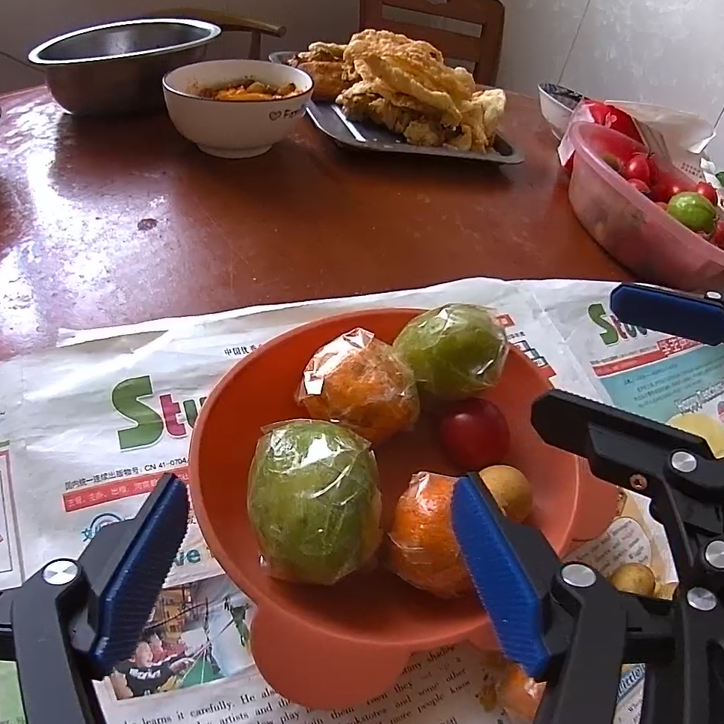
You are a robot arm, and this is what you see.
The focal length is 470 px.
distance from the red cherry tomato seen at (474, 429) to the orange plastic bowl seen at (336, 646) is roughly 0.10m
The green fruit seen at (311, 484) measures 0.04m across.
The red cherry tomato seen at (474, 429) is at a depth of 0.17m.
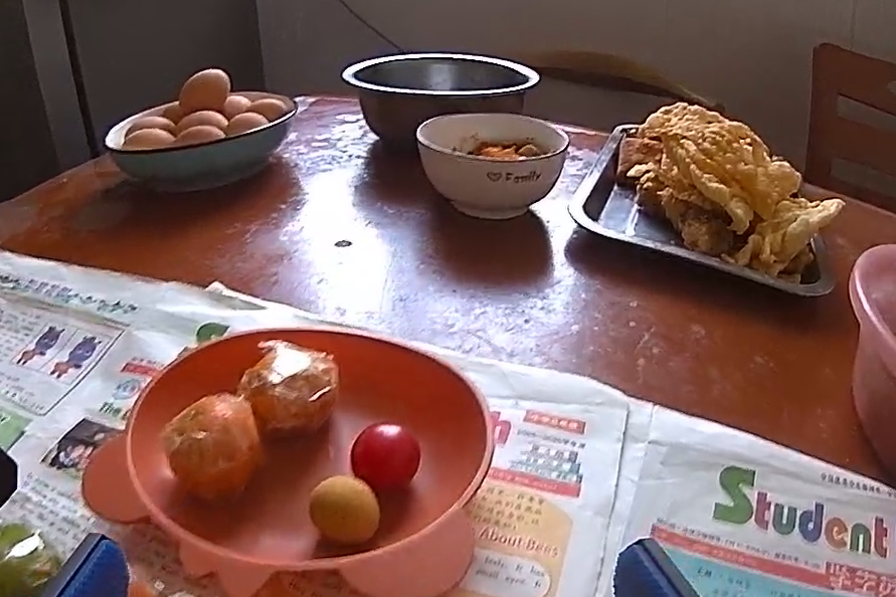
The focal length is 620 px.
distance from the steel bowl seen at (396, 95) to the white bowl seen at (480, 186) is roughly 0.15m
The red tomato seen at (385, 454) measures 0.03m across.
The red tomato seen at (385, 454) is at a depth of 0.24m.
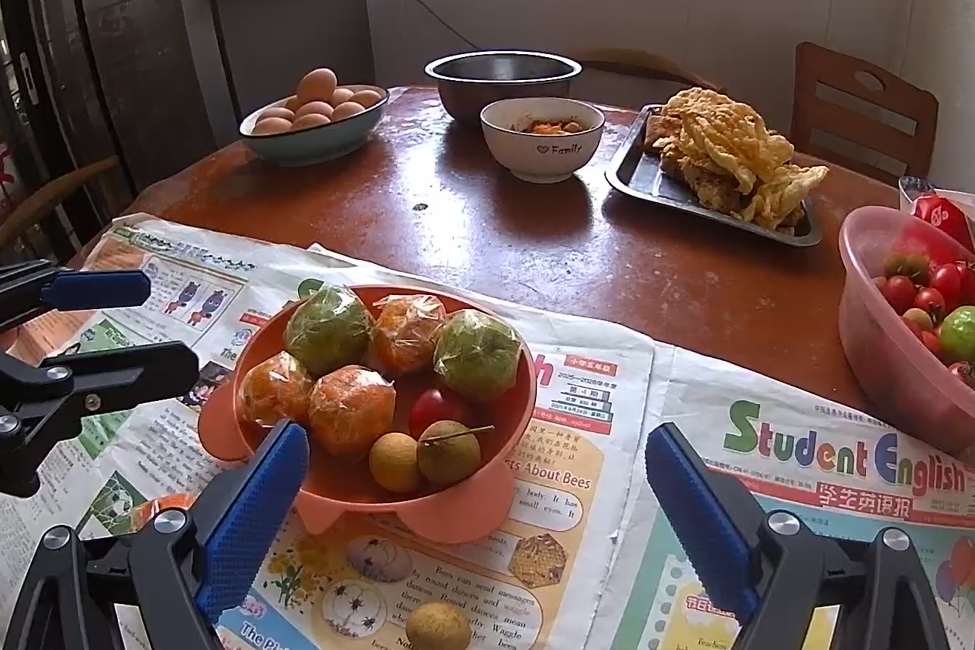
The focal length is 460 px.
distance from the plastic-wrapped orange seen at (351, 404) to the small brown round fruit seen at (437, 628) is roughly 0.10m
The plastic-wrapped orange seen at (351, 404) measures 0.04m across.
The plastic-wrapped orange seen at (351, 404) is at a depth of 0.19m.
